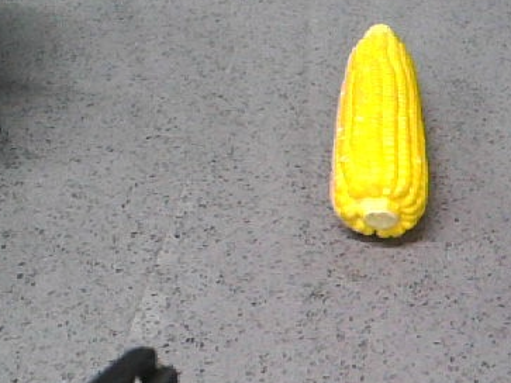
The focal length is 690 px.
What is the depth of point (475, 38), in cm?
52.0
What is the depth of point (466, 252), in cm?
36.9
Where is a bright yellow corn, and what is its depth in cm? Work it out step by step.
Pixel: (380, 172)
Edge pixels: (335, 130), (423, 130)
Size in the image = 423 − 335 = 88 px
Actual size ≈ 4.8 cm
Distance from the camera = focal length × actual size / size in the image = 690 × 4.8 / 88 = 37.6 cm
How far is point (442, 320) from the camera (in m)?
0.337
